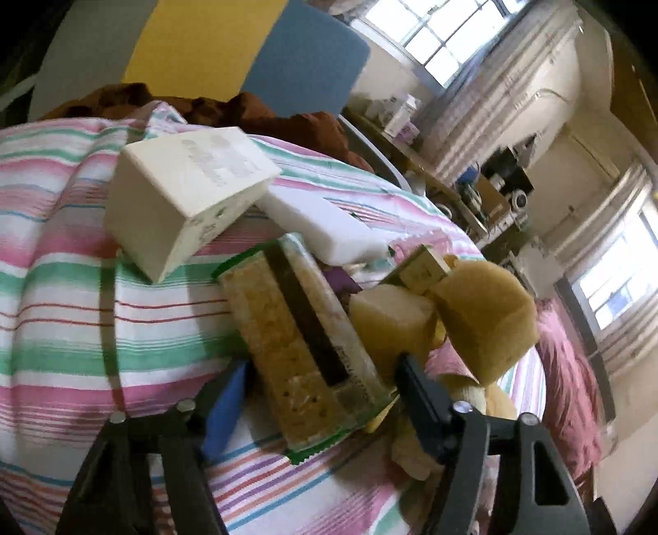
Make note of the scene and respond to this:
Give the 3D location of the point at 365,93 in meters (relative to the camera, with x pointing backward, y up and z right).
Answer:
(-0.991, 0.977, 0.215)

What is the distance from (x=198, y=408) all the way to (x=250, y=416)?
0.121 feet

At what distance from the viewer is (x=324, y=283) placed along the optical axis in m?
0.117

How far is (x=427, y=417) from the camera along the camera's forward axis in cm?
7.3

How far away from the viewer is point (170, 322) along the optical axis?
10.5cm

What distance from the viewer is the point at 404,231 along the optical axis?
343 millimetres

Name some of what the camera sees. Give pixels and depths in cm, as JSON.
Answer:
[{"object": "white foam block", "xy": [325, 222], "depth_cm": 14.4}, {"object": "wrapped scouring sponge pack", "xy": [296, 337], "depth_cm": 10.8}, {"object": "white carton", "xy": [185, 193], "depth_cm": 8.6}]

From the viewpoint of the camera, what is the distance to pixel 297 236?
130 mm

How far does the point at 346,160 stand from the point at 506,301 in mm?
347

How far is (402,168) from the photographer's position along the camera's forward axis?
0.826 m

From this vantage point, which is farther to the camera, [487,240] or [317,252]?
[487,240]

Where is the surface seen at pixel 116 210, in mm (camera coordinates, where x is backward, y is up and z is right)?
(-90, 38, -103)

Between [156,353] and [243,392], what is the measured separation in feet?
0.142

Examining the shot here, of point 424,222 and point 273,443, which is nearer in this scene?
point 273,443

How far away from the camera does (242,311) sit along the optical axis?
0.115m

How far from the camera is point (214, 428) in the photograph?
6.9 cm

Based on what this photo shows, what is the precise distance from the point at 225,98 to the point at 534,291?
3107mm

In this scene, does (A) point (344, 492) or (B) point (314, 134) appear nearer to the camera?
(A) point (344, 492)
